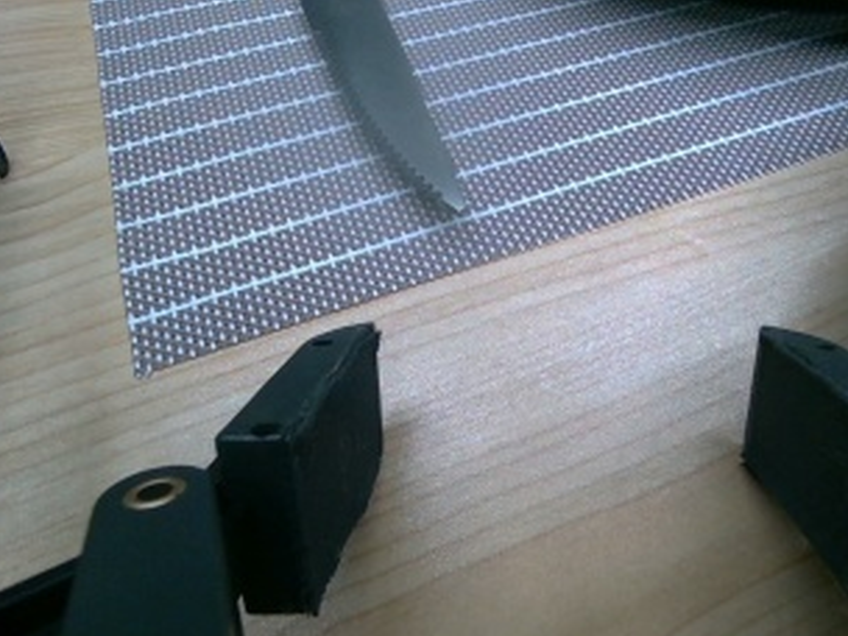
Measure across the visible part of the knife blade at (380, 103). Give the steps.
True size ≈ 1.6 cm
Endpoints: (360, 113), (418, 86)
Apparent size = √((418 − 360)² + (113 − 86)²) = 64 px
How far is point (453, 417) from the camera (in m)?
0.107
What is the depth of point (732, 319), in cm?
11.9
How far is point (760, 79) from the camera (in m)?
0.156
